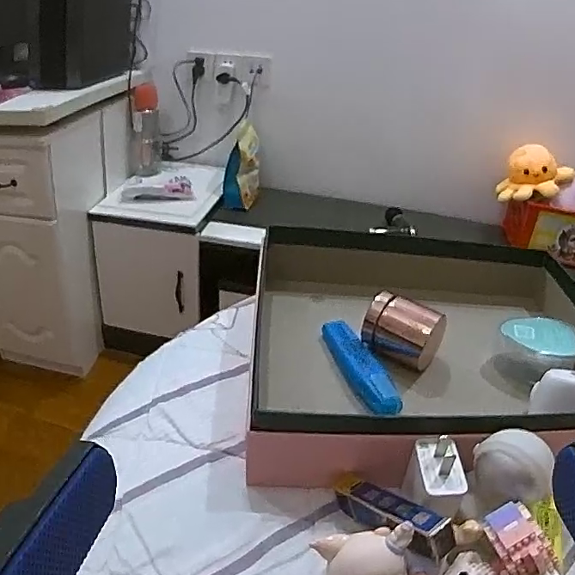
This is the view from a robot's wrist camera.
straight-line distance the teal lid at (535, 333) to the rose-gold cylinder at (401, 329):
11.3 cm
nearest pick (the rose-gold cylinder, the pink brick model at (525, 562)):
the pink brick model
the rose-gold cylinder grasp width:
5.8 cm
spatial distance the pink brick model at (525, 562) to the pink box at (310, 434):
12.9 cm
